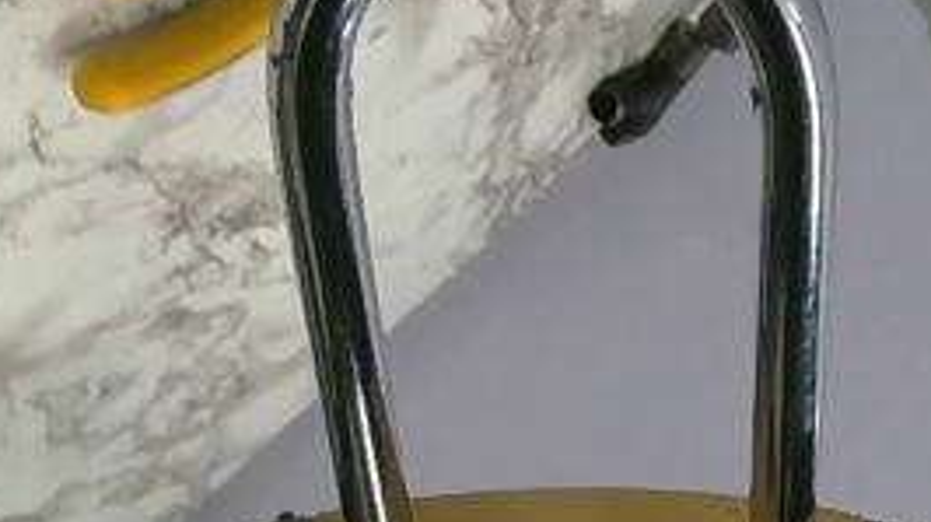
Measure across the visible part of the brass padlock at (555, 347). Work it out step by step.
Real size: about 4.6 cm
Edges: (318, 364), (821, 328)
Size in pixels = sqrt((821 - 318)^2 + (364 - 328)^2) = 504 px
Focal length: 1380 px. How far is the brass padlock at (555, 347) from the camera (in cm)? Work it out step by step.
Distance = focal length * real size / size in pixels = 1380 * 4.6 / 504 = 12.6 cm
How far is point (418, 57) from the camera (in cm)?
45.7
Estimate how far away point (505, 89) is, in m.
0.562
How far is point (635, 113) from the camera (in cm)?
68.8
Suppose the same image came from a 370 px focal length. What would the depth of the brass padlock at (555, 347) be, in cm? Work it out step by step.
Distance = focal length * real size / size in pixels = 370 * 4.6 / 504 = 3.4 cm
